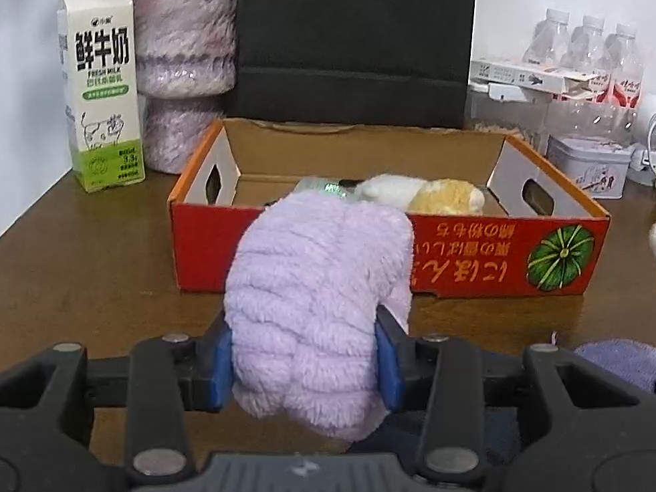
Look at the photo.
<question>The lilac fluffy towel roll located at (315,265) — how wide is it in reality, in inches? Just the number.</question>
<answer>1.6</answer>
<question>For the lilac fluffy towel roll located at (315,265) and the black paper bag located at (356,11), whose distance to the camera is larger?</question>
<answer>black paper bag</answer>
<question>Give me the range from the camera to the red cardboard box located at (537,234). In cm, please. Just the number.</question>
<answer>33.3</answer>
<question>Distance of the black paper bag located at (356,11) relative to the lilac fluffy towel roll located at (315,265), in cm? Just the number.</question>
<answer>43.2</answer>
